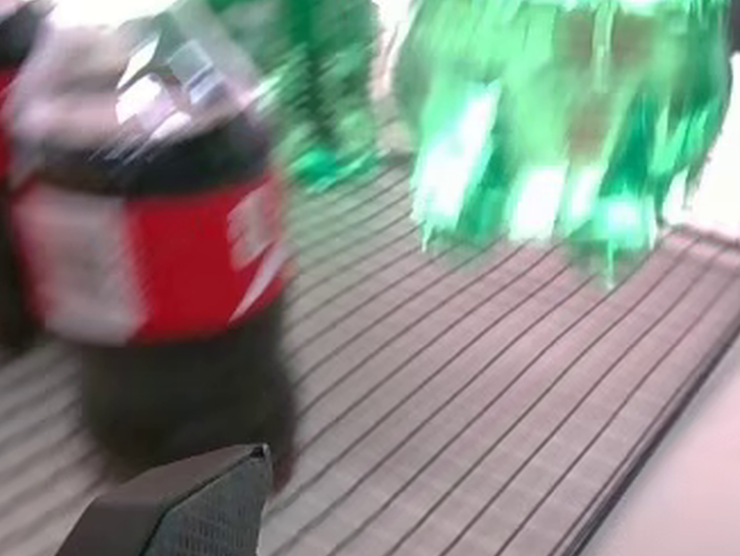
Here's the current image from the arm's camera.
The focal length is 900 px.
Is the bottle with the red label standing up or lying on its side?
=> Standing up
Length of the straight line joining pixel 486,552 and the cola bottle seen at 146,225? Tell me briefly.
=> Around 4.7 inches.
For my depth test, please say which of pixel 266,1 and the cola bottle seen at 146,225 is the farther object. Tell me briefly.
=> I think pixel 266,1.
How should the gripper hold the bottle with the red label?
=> Grip it around the middle firmly enough not to slip, but without crushing the plastic, and keep it upright.
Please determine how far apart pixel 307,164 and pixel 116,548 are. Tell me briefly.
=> Approximately 14.6 inches.
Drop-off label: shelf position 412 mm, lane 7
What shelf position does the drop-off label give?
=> The label gives a shelf position of 412 mm.
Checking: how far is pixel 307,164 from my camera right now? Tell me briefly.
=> Its depth is about 17.2 inches.
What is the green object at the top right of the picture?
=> A green plastic bottle
